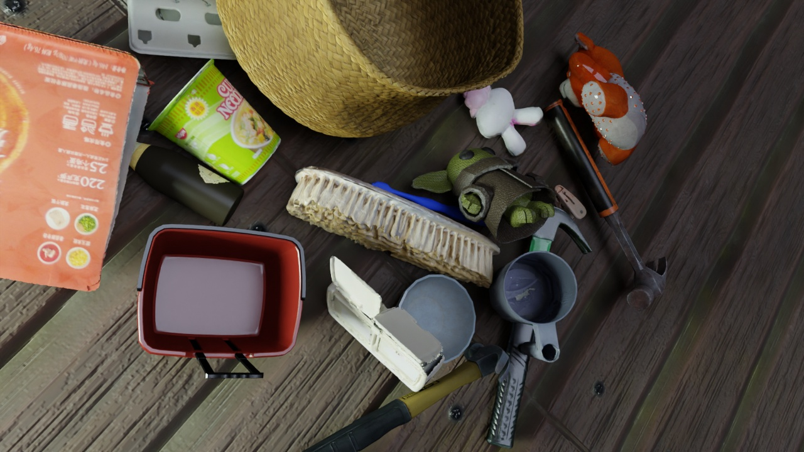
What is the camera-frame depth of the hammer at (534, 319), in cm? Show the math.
Opposite edges: (560, 208), (488, 443)
Real size parallel to the image plane ≈ 32.1 cm
Size in pixels = √((560 - 488)² + (443 - 208)²) = 246 px
Focal length ≈ 580 px
Distance = focal length × real size / size in pixels = 580 × 32.1 / 246 = 75.7 cm
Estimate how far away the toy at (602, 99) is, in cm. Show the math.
Opposite edges: (575, 34), (642, 137)
Real size parallel to the image plane ≈ 17.5 cm
Size in pixels = √((642 - 575)² + (137 - 34)²) = 123 px
Distance = focal length × real size / size in pixels = 580 × 17.5 / 123 = 82.5 cm
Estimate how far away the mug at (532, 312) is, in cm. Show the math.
Opposite edges: (542, 251), (542, 361)
Real size parallel to the image plane ≈ 13.1 cm
Size in pixels = 361 - 251 = 110 px
Distance = focal length × real size / size in pixels = 580 × 13.1 / 110 = 69.1 cm
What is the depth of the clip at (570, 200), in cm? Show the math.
Opposite edges: (555, 185), (584, 217)
Real size parallel to the image plane ≈ 6.1 cm
Size in pixels = √((584 - 555)² + (217 - 185)²) = 43 px
Distance = focal length × real size / size in pixels = 580 × 6.1 / 43 = 82.3 cm
